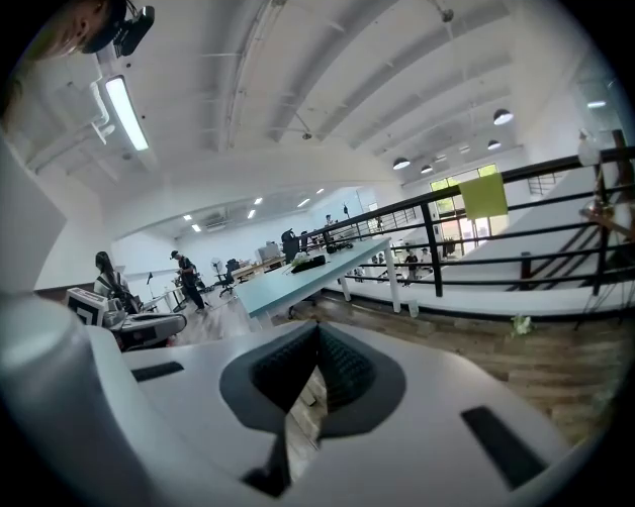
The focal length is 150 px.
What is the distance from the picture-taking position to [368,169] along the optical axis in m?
5.208

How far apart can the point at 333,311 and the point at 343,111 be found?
4.419 m

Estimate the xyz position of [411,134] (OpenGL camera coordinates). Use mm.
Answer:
(3237, 4077, -3929)

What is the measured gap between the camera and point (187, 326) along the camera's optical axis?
2463 millimetres

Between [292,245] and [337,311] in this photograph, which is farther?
[292,245]

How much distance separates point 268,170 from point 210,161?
1298 millimetres

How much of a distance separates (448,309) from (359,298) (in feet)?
3.358

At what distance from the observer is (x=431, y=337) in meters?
0.899

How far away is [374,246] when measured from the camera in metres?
1.081

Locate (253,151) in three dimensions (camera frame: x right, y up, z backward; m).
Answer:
(-1.505, 2.368, -3.000)

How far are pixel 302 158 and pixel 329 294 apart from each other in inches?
141.33

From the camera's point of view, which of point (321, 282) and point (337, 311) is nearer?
point (321, 282)

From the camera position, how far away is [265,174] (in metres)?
3.170

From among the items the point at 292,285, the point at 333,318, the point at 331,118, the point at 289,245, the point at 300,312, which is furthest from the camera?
the point at 331,118

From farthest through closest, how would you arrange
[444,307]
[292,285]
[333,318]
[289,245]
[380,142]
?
[380,142], [289,245], [333,318], [444,307], [292,285]

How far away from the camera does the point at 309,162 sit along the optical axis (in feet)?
12.637

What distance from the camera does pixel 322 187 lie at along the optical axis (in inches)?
170.22

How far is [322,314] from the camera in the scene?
1785 mm

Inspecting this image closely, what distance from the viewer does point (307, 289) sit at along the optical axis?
0.743 metres

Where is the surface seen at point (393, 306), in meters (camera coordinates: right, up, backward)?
(0.748, -0.525, -1.370)

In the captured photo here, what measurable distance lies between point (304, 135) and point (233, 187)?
70.72 inches

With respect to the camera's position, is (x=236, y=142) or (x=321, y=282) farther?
(x=236, y=142)

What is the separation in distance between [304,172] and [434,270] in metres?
3.752
